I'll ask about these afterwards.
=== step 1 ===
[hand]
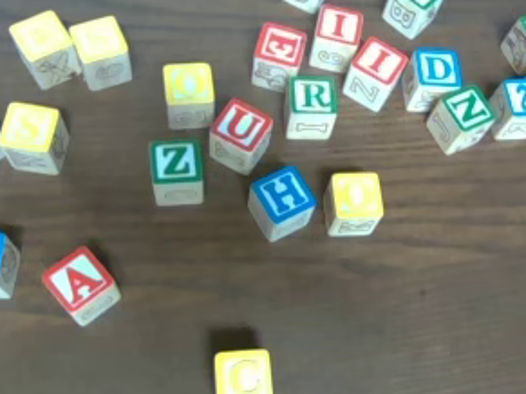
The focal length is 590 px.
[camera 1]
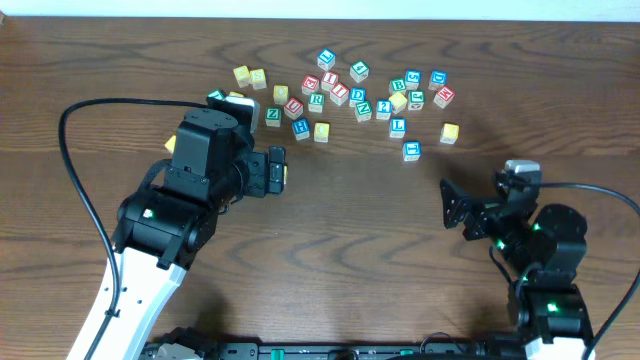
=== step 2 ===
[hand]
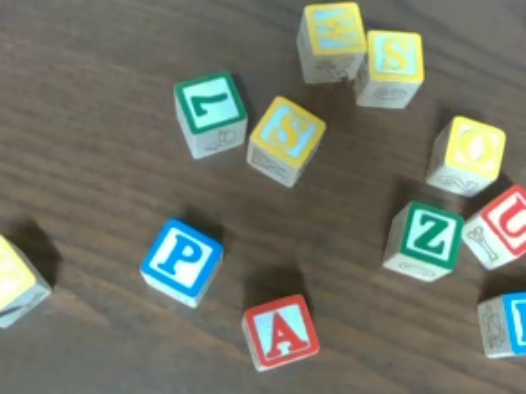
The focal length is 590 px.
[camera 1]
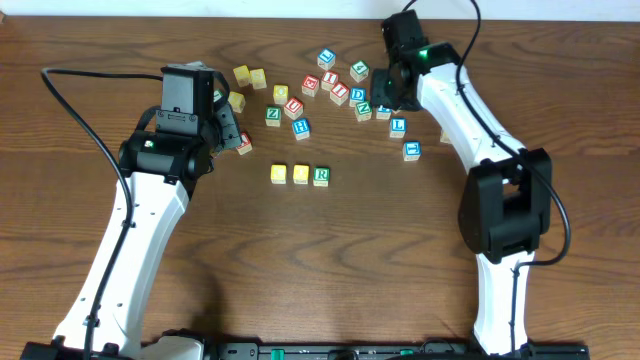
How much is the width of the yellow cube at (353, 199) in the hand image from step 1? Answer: ~3.4 centimetres.
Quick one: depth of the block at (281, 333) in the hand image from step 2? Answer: ~27.7 centimetres.
